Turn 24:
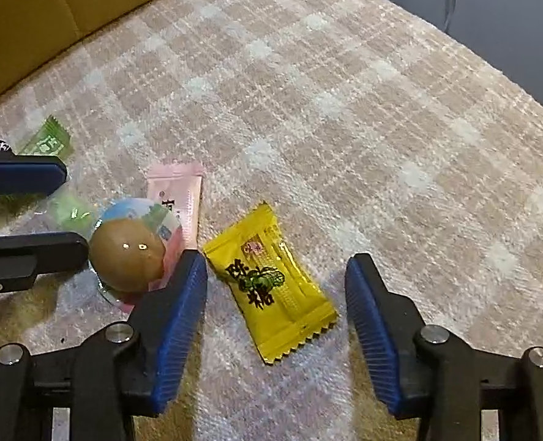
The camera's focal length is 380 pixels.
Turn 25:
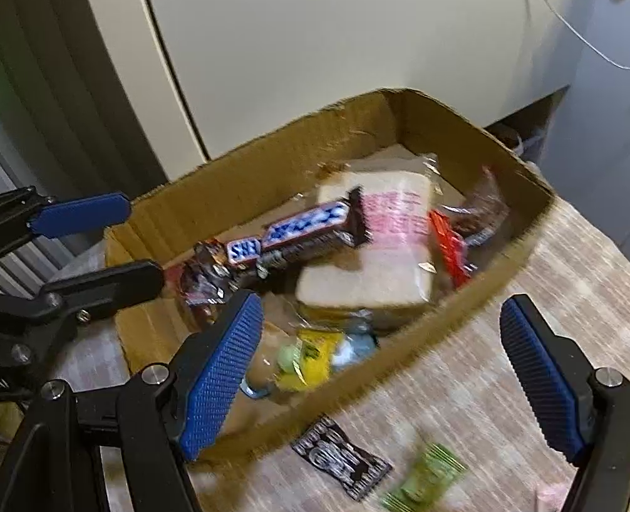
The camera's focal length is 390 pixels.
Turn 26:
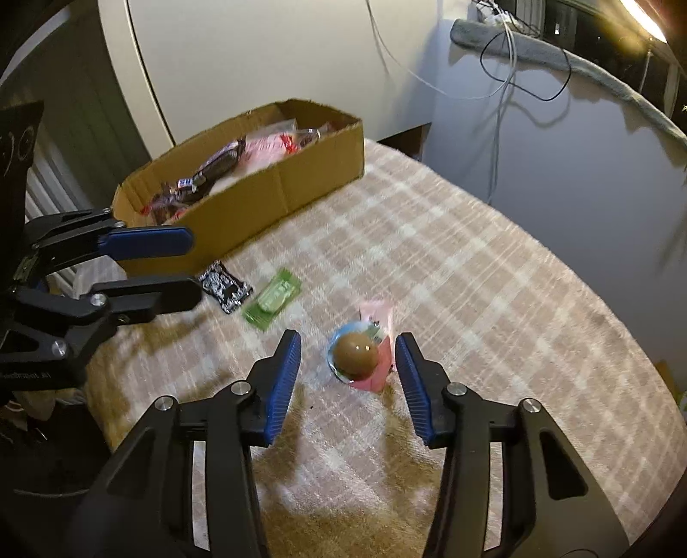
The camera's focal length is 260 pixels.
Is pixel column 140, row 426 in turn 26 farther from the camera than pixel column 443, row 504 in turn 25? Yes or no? no
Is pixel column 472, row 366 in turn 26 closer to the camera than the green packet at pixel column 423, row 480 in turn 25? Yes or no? yes
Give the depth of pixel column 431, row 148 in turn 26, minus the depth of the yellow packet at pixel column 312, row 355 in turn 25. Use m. 0.492m
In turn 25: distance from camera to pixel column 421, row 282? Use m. 0.211m
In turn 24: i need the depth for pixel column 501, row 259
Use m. 0.130m
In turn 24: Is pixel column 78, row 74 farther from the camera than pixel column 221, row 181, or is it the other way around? pixel column 78, row 74
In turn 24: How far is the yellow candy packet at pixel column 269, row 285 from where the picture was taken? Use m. 0.122m
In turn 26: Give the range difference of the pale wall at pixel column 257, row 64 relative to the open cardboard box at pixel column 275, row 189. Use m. 0.094m
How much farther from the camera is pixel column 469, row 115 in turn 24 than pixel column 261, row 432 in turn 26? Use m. 0.096m
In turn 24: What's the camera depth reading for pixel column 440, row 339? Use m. 0.076m
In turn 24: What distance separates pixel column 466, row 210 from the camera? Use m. 0.139m
